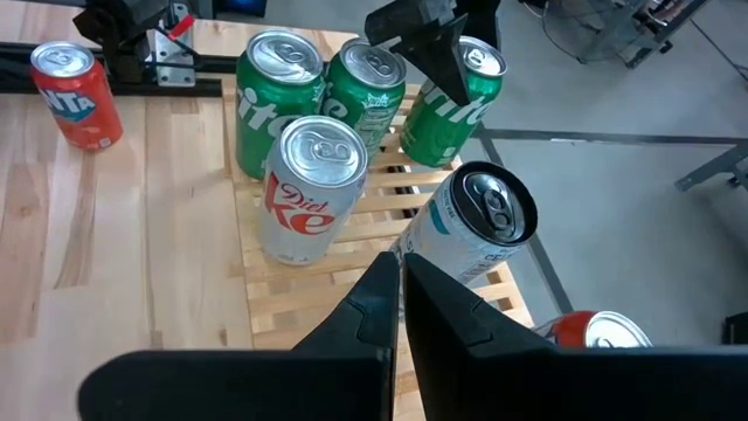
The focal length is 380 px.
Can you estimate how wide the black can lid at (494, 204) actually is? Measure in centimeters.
5.3 centimeters

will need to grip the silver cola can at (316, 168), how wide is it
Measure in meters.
0.060 meters

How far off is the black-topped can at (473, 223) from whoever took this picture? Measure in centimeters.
19.6 centimeters

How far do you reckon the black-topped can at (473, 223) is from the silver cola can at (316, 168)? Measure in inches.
3.8 inches

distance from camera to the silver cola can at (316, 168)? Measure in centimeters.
22.6 centimeters

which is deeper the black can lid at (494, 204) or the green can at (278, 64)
the green can

